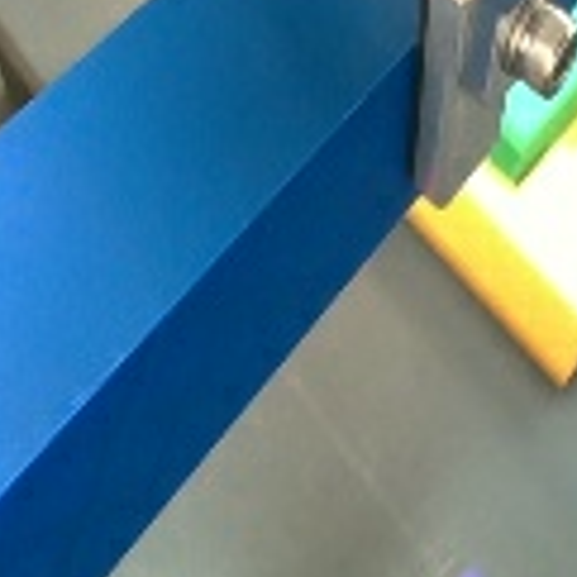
depth from camera for the surface at (245, 88)
(Unit: cm) Digits only.
11.0
Say the depth of the surface at (116, 383). (Unit: cm) Digits only.
9.3
Which of the surface at (2, 288) and the surface at (417, 150) is the camera farther from?
surface at (417, 150)
In this image, which is closer: the surface at (236, 526) or the surface at (226, 345)?
surface at (226, 345)
How much is the distance from the surface at (417, 150) to the surface at (245, 88), in cm? Digits only.
3.3
